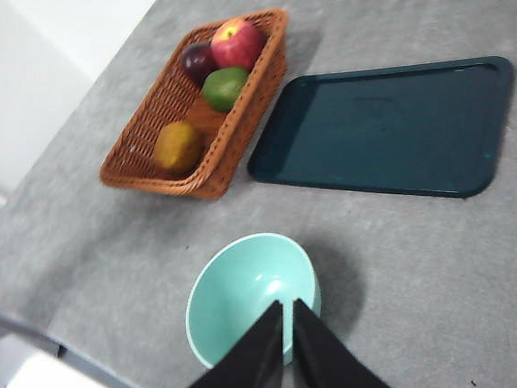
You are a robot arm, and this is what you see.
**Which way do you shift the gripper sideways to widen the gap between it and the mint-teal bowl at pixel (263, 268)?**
Right.

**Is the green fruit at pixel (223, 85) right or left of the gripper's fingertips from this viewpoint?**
Left.

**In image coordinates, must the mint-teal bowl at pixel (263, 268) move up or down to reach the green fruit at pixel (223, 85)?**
Up.

